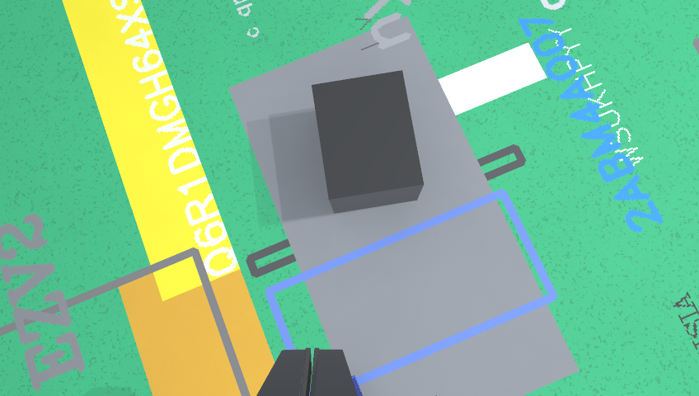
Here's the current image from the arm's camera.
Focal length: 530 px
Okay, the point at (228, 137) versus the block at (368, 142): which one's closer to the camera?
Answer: The block at (368, 142)
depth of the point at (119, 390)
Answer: 24.7 centimeters
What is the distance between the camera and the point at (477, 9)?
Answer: 27.8 centimeters
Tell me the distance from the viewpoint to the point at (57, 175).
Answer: 26.9 centimeters
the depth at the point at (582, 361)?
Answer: 24.1 centimeters
